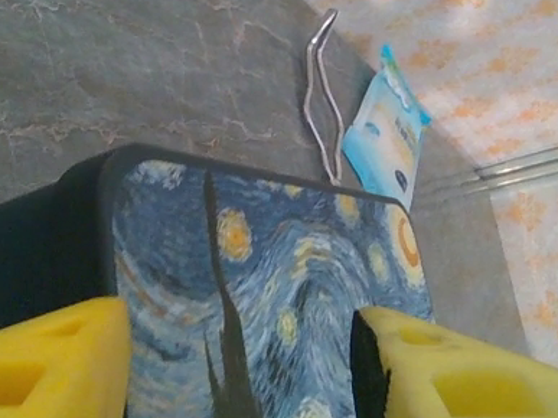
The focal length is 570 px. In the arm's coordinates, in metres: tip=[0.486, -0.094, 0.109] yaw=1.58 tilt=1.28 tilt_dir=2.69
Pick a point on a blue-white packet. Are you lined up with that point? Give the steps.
Blue-white packet: pixel (387, 136)
Spot straight below the gripper: (163, 352)
Error right in the image ~ 0.304 m
Error up in the image ~ 0.223 m
Image right, in the arm's axes = (cos(yaw), sin(yaw)) = (cos(1.58), sin(1.58)) = (-0.009, 1.000)
Image up, in the arm's axes = (-sin(yaw), cos(yaw)) = (-1.000, -0.009)
Move = error right * image right + error up * image up = 0.304 * (-0.009, 1.000) + 0.223 * (-1.000, -0.009) = (-0.226, 0.302) m
New position = tip + move = (0.486, -0.094) + (-0.226, 0.302) = (0.260, 0.208) m
Distance to move = sqrt((-0.226)**2 + 0.302**2) = 0.377 m
Lined up (within 0.02 m)? 0.377 >= 0.02, so no
